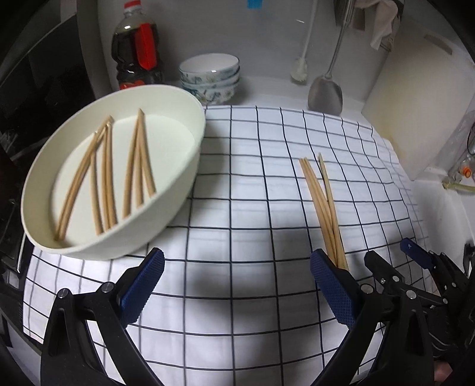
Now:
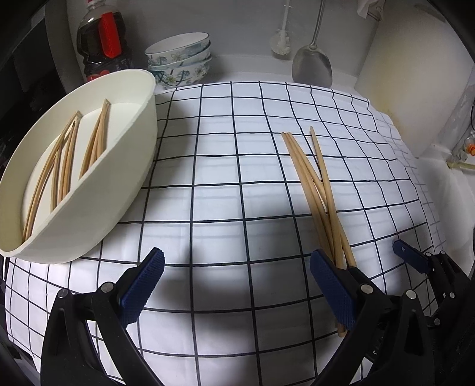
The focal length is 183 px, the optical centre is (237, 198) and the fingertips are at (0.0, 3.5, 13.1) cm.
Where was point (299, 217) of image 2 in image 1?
[311, 229]
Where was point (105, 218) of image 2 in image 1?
[159, 223]
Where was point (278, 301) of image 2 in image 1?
[295, 291]
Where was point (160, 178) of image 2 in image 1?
[201, 190]
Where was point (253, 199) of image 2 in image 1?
[277, 213]
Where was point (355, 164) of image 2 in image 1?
[356, 187]
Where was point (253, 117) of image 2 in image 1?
[275, 142]
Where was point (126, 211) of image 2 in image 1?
[174, 217]
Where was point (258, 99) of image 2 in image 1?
[279, 126]
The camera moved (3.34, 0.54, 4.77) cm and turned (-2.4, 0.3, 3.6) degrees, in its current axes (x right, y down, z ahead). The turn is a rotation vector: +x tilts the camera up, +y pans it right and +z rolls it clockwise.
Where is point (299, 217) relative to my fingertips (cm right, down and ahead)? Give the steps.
Same point in image 1: (311, 229)
Lens distortion: too large to triangulate
Depth ≈ 16.5 cm
Right of the camera ≈ 5.9 cm
Down from the camera ≈ 1.8 cm
From the fingertips = (right, down, depth) − fingertips = (5.9, 1.8, 16.5) − (0.0, 3.5, 13.1) = (5.9, -1.7, 3.4) cm
Between the fingers? no
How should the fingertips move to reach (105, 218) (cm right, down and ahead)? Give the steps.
Same point in image 1: (159, 223)
Lens distortion: too large to triangulate
Depth ≈ 11.8 cm
Right of the camera ≈ -10.6 cm
Down from the camera ≈ 1.6 cm
From the fingertips = (right, down, depth) − fingertips = (-10.6, 1.6, 11.8) − (0.0, 3.5, 13.1) = (-10.6, -1.9, -1.3) cm
Between the fingers? no
